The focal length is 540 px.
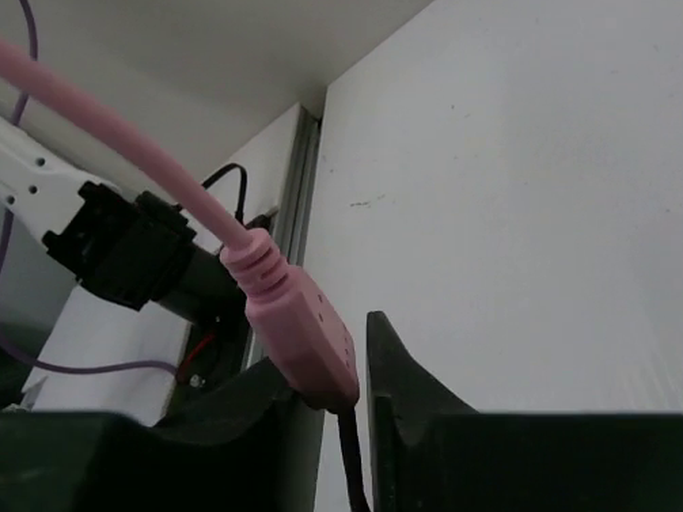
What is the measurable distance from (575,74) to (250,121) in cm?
45.4

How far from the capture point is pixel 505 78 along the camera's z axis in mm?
397

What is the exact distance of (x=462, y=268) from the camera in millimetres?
321

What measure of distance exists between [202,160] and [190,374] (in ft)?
1.21

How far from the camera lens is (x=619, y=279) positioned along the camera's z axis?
0.795 feet

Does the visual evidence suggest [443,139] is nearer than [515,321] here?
No

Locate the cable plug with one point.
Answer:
(295, 326)

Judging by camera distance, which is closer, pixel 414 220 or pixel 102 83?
pixel 414 220

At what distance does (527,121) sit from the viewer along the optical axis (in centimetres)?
35.1

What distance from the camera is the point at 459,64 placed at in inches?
17.99

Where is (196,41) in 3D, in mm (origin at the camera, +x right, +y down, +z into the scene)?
(-170, -251, 628)

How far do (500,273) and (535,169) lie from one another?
7.5 cm

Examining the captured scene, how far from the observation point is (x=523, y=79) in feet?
1.25

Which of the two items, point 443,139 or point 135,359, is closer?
point 443,139

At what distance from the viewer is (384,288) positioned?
0.36 metres

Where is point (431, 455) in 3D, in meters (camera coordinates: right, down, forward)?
(0.006, 0.013, 0.034)

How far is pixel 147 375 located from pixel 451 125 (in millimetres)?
392

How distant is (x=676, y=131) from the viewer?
26.4 cm
